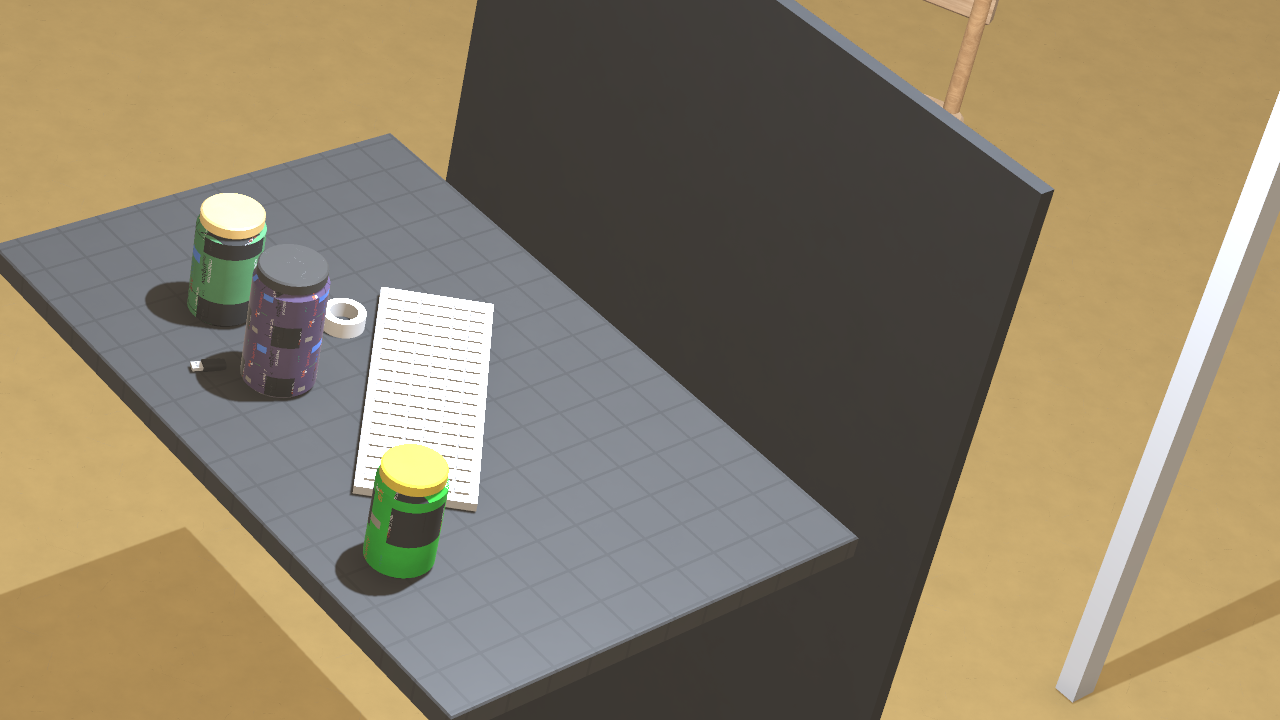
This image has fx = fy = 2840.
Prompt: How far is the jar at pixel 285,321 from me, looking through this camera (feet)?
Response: About 9.8ft

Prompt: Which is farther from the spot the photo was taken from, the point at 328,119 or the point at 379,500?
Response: The point at 328,119

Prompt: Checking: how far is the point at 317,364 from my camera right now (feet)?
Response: About 10.1ft

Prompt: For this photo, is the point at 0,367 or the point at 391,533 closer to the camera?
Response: The point at 391,533

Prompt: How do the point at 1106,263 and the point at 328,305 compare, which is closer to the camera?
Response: The point at 328,305

